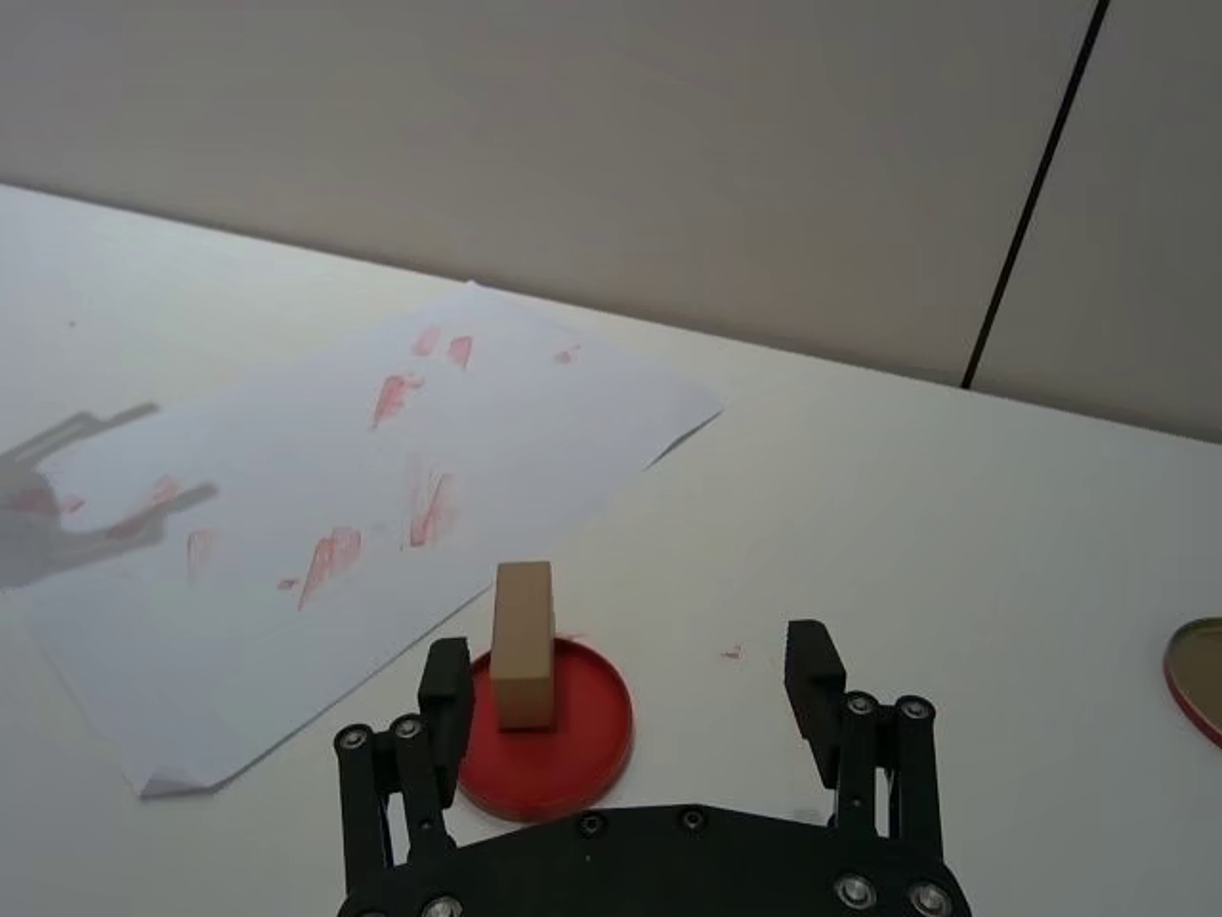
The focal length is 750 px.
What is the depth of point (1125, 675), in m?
0.282
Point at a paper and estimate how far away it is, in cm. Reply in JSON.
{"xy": [251, 575], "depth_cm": 30.8}
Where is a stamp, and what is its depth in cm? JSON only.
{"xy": [520, 640], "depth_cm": 23.8}
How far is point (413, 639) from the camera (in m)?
0.285
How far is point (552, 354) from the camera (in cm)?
43.9
